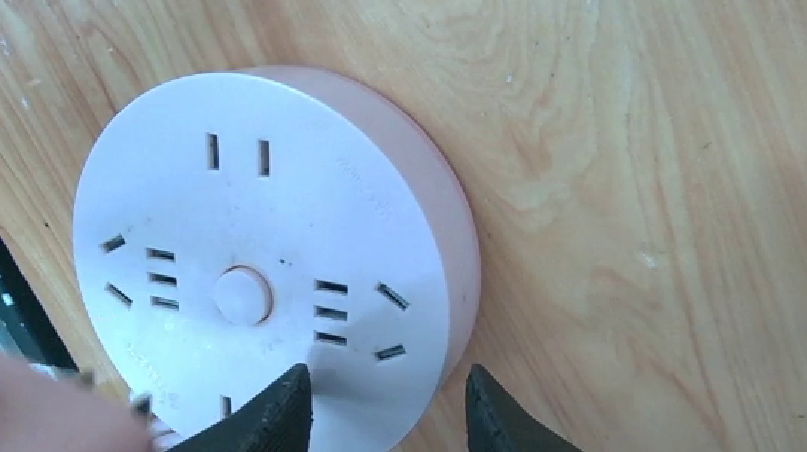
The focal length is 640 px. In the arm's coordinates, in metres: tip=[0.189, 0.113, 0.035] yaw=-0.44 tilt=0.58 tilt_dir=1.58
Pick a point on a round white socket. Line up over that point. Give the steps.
Round white socket: at (277, 234)
Where the gripper would land: (388, 378)
Offset right in the picture ≈ -0.024 m
Offset up in the picture ≈ 0.034 m
Picture right, in the arm's axes = (cos(yaw), sin(yaw)) = (cos(-0.44), sin(-0.44)) = (0.905, -0.426)
Picture up, in the arm's axes = (-sin(yaw), cos(yaw)) = (0.426, 0.905)
Move = offset right × picture right + offset up × picture up = -0.024 × (0.905, -0.426) + 0.034 × (0.426, 0.905) = (-0.007, 0.041) m
New position = tip + move = (0.189, 0.113) + (-0.007, 0.041) = (0.182, 0.154) m
Distance to move = √((-0.007)² + 0.041²) = 0.042 m
Lined up to begin with (within 0.02 m)? 0.042 ≥ 0.02, so no
